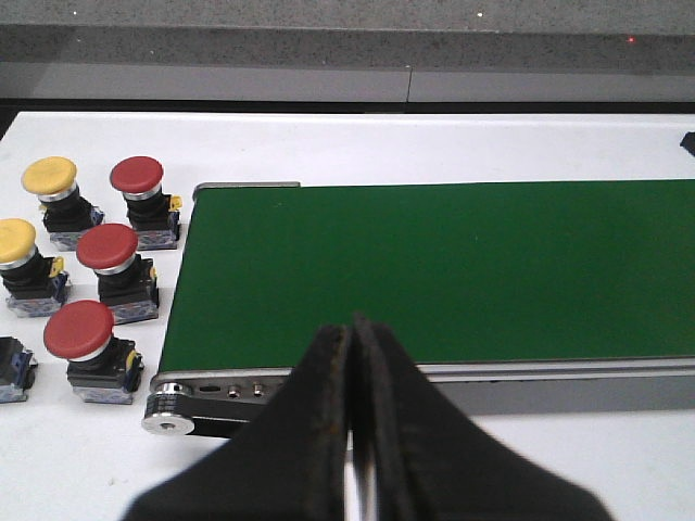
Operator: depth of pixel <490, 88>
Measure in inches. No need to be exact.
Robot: It's roughly 22 inches from the lens.
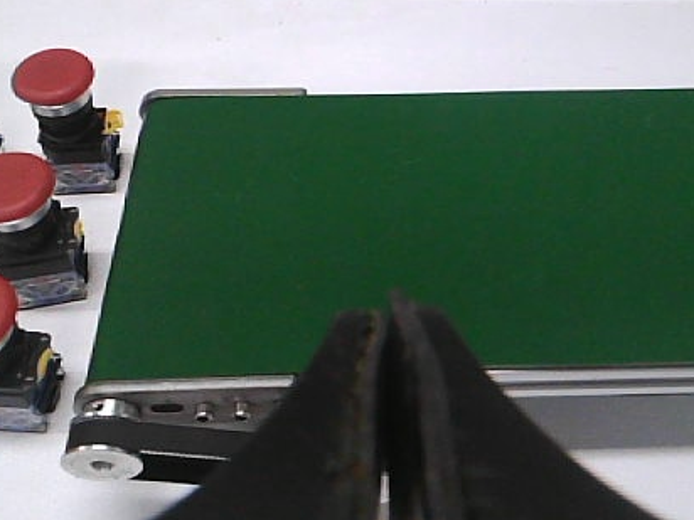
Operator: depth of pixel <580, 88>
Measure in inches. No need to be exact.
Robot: It's roughly 19 inches from the lens.
